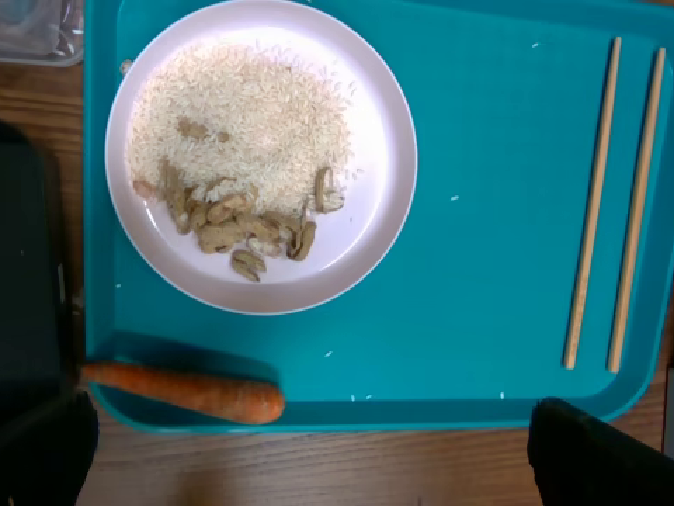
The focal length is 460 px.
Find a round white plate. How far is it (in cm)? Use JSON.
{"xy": [271, 23], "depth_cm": 26.7}
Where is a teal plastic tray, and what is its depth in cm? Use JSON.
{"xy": [427, 352], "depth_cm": 33.0}
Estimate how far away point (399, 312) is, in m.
0.321
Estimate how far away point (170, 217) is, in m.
0.279
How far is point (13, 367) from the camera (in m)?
0.286
